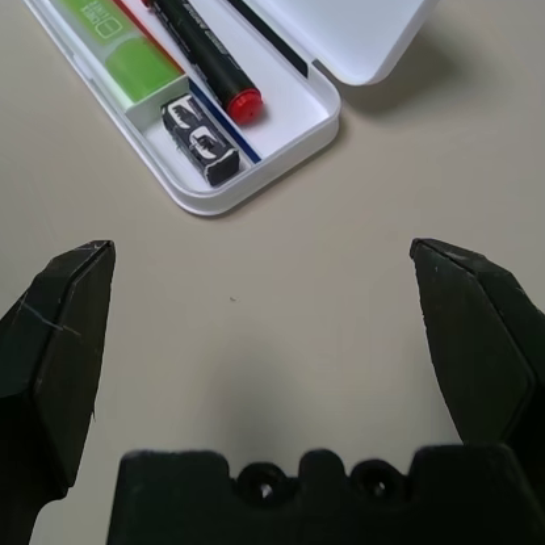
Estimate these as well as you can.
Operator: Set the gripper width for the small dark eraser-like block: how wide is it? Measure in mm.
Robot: The small dark eraser-like block is approximately 18 millimetres in width.
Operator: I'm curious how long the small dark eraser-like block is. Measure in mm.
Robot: The maximum extent of the small dark eraser-like block is roughly 44 millimetres.
